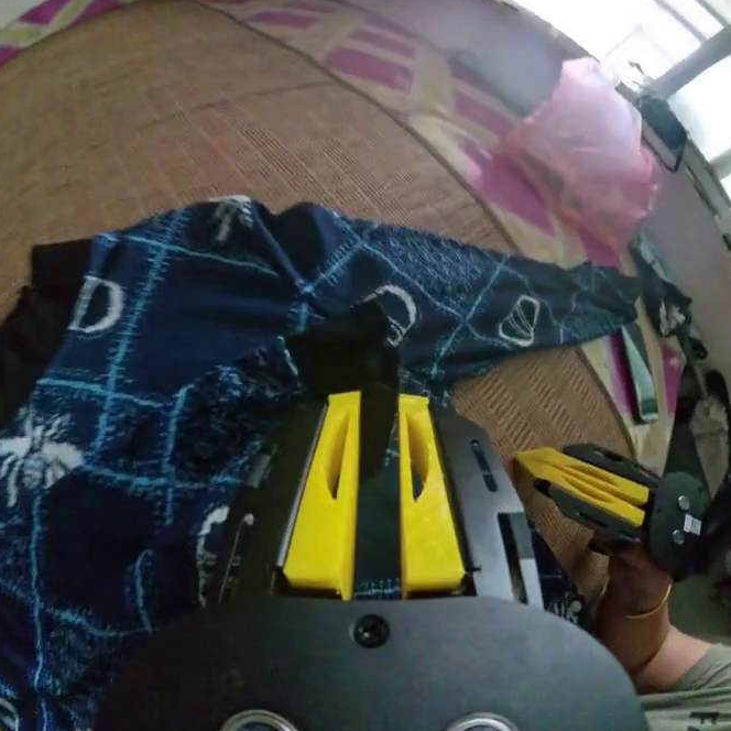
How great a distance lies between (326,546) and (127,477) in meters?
0.164

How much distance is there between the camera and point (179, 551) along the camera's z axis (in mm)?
147

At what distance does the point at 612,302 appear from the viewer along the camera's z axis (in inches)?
17.75

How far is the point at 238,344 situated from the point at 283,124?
337 millimetres

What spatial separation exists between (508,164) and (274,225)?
1.738ft

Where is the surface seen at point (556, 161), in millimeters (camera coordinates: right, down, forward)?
(362, -409, 467)

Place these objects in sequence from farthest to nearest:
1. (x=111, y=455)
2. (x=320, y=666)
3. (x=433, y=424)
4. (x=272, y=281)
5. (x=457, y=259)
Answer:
(x=457, y=259) → (x=272, y=281) → (x=111, y=455) → (x=433, y=424) → (x=320, y=666)

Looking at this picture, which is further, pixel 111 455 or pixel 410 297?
pixel 410 297

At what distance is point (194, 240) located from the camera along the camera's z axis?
213 millimetres

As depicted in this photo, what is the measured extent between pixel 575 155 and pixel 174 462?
0.747 metres

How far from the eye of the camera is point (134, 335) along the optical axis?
0.179 metres

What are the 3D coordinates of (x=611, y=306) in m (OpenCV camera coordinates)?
(0.435, -0.116, 0.447)

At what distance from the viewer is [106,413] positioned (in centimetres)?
15.7

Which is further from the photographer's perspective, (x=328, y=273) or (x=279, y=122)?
(x=279, y=122)

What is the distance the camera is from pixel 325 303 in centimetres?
23.3

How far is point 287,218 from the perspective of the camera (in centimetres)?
24.5

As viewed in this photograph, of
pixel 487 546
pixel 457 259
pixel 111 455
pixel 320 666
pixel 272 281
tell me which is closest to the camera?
pixel 320 666

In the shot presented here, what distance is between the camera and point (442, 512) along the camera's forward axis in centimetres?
7.1

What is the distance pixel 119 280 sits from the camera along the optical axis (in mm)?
184

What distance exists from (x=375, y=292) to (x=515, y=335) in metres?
0.165

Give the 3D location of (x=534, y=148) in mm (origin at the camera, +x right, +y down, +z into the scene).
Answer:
(319, -434, 473)

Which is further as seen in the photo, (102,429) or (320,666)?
(102,429)
